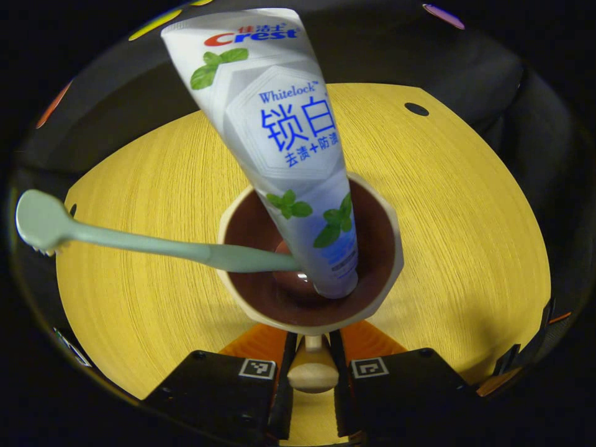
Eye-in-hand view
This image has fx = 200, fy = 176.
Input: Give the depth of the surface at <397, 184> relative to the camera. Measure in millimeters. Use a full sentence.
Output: The range from the camera to the surface at <397, 184> is 256 millimeters.
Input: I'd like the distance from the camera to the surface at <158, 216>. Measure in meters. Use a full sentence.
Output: The estimated depth of the surface at <158, 216> from the camera is 0.262 meters.
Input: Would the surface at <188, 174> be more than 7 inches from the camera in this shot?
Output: yes
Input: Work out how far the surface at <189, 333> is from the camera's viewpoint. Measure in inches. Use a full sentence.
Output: The z-distance from the camera to the surface at <189, 333> is 7.5 inches.
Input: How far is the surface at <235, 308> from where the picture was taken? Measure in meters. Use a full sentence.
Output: From the viewpoint of this photo, the surface at <235, 308> is 0.204 meters away.
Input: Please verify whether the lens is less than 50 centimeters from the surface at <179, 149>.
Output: yes
